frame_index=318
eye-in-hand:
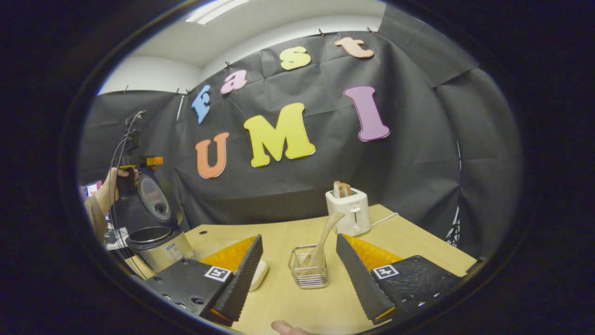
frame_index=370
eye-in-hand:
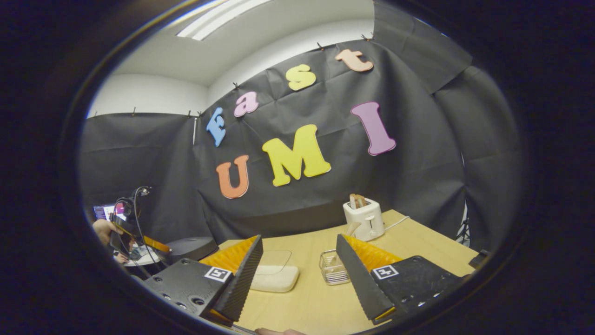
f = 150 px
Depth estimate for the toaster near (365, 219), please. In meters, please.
0.504 metres

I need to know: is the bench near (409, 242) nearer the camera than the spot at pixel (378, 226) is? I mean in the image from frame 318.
Yes

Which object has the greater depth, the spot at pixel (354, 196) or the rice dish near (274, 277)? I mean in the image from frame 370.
The spot at pixel (354, 196)

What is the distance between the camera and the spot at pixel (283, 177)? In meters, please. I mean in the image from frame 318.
0.748 metres

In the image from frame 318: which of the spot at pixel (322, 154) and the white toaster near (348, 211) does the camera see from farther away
The spot at pixel (322, 154)

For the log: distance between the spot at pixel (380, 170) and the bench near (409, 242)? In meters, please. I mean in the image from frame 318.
0.400 metres

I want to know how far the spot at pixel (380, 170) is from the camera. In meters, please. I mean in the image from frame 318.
0.622 metres

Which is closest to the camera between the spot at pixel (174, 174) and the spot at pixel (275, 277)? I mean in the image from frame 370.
The spot at pixel (275, 277)

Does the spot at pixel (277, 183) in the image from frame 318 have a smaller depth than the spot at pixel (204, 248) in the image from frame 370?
No

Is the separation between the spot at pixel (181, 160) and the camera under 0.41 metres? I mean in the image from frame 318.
No

